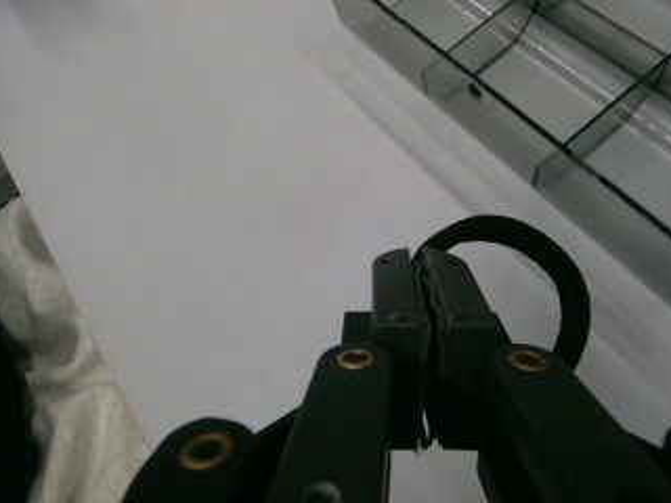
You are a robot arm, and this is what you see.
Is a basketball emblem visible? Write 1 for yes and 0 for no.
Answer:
0
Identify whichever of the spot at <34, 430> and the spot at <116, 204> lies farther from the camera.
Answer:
the spot at <34, 430>
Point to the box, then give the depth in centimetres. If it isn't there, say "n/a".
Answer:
<659, 135>, 16.0cm
